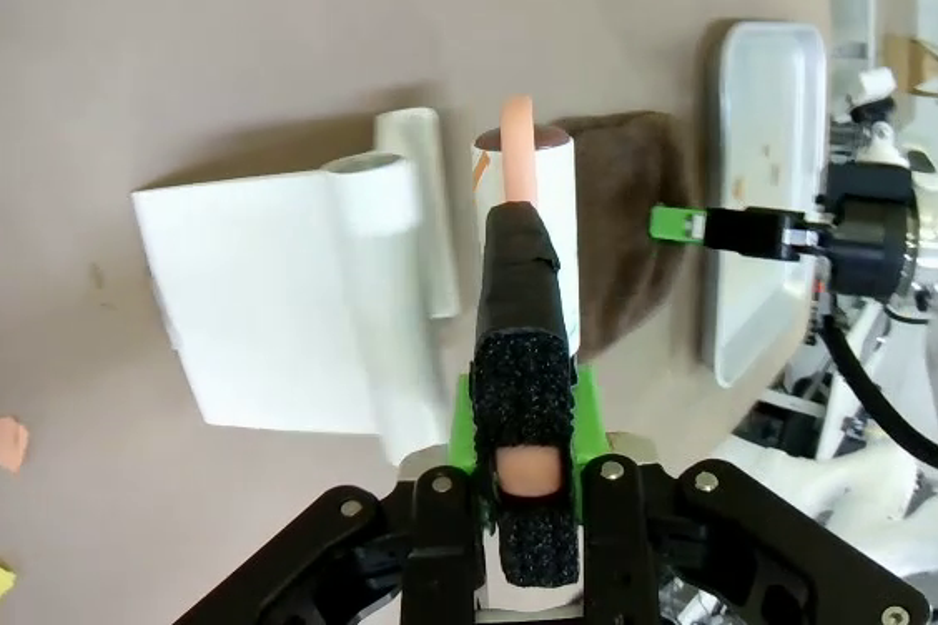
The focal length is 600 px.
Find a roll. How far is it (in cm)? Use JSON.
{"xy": [371, 185], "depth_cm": 16.3}
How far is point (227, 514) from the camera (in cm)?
24.2
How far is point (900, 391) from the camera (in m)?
3.162
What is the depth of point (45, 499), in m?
0.177
